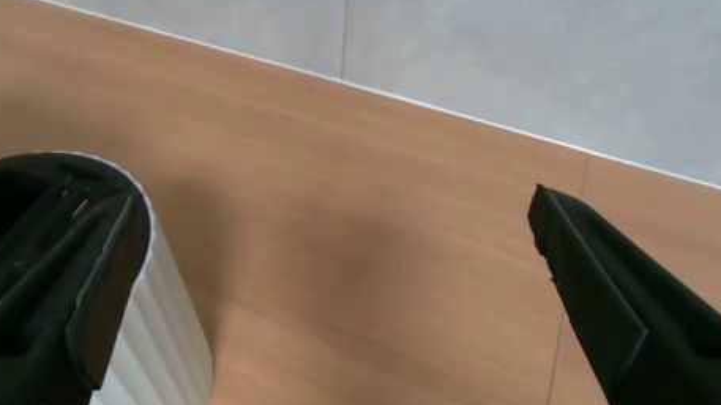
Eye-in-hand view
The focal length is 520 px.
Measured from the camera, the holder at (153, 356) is 11.5 inches away.
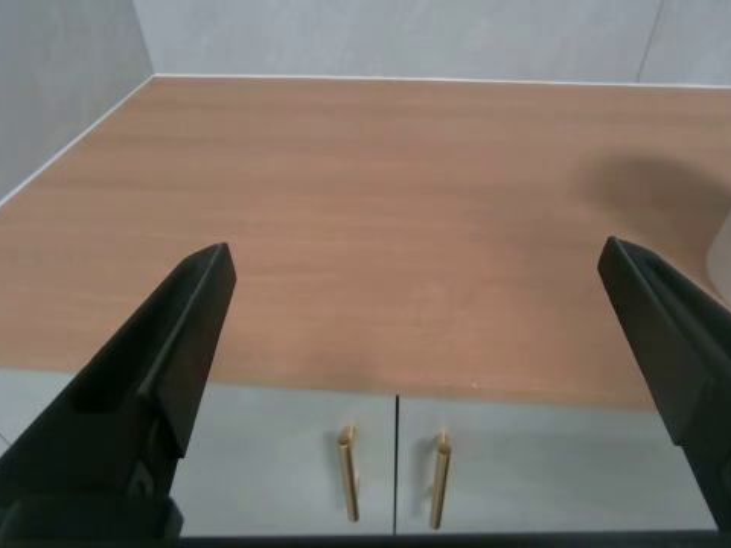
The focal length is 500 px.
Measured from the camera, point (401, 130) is 27.0 inches away.
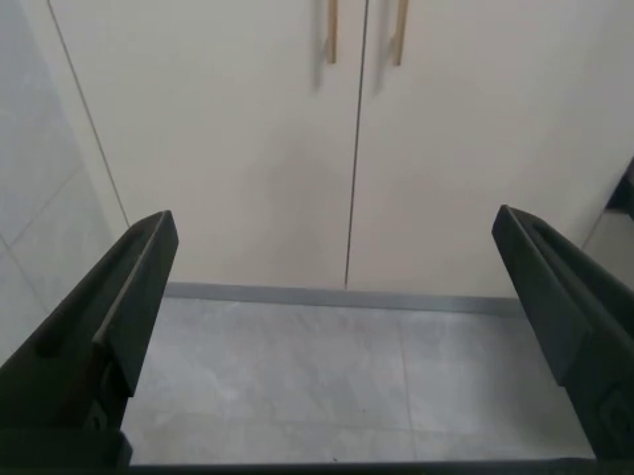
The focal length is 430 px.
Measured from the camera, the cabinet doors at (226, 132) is 26.4 inches away.
